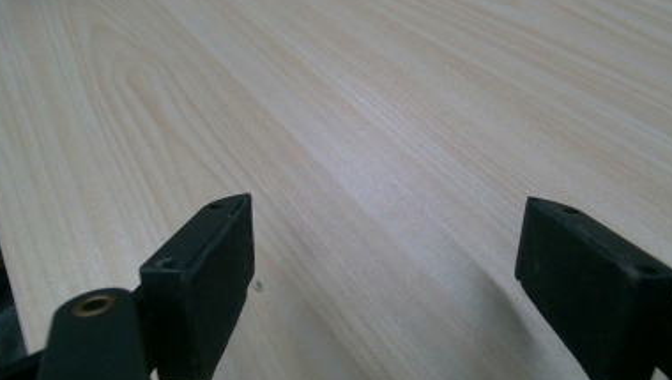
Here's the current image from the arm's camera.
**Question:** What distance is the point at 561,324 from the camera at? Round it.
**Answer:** ~8 cm

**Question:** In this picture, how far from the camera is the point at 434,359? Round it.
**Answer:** ~10 cm

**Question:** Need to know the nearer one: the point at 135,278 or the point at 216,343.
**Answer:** The point at 216,343

